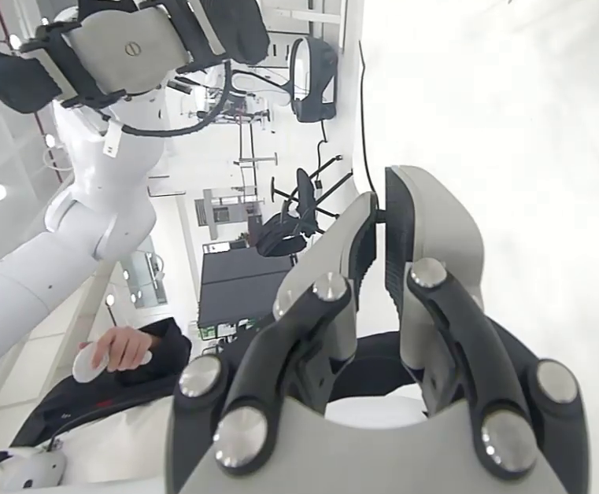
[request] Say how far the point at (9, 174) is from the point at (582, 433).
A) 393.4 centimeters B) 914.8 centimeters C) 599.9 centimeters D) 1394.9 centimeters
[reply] C
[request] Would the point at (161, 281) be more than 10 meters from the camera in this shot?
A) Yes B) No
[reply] B
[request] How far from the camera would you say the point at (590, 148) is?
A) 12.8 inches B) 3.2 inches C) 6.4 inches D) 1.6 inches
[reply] C
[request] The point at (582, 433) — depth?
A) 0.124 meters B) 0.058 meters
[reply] B
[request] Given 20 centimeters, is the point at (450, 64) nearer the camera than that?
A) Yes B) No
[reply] B
